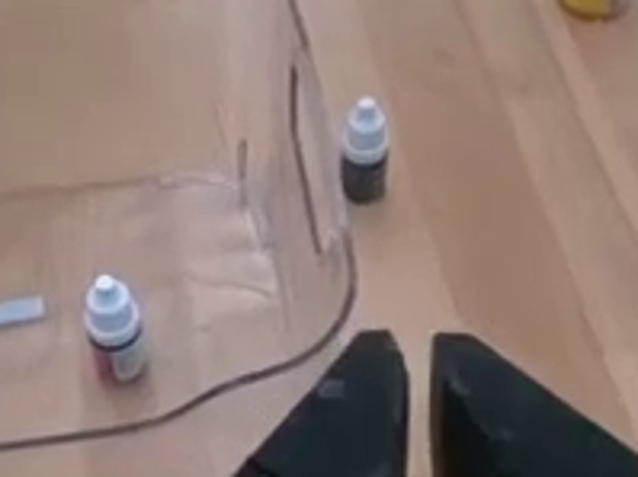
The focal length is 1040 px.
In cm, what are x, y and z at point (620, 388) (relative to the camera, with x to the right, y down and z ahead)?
(10.5, 5.2, 36.3)

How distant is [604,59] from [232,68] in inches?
6.57

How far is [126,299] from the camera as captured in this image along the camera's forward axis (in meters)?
0.34

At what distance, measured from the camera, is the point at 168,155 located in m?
0.43

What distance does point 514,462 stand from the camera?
77mm

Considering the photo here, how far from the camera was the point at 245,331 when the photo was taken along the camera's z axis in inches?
14.80

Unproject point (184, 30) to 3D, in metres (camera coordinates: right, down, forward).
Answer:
(-0.062, -0.095, 0.476)

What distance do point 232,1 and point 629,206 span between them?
0.675ft

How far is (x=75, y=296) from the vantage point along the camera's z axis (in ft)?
1.26

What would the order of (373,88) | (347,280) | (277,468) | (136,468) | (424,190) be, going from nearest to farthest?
1. (277,468)
2. (136,468)
3. (347,280)
4. (424,190)
5. (373,88)

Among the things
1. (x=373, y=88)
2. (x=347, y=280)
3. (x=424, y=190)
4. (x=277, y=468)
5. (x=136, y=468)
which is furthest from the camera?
(x=373, y=88)

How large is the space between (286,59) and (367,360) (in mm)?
377

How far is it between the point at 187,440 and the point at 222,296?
0.196 ft

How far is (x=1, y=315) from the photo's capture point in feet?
1.24

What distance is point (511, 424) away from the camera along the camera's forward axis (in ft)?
0.27

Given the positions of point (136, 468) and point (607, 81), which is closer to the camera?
point (136, 468)

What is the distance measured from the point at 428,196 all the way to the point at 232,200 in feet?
0.26

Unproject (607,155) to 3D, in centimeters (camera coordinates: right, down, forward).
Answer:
(12.0, -3.5, 43.2)

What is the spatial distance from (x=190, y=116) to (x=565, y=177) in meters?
0.16

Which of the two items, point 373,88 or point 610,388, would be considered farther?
point 373,88

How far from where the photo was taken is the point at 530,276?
0.39 meters

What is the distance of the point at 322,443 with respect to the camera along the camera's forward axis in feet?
0.26
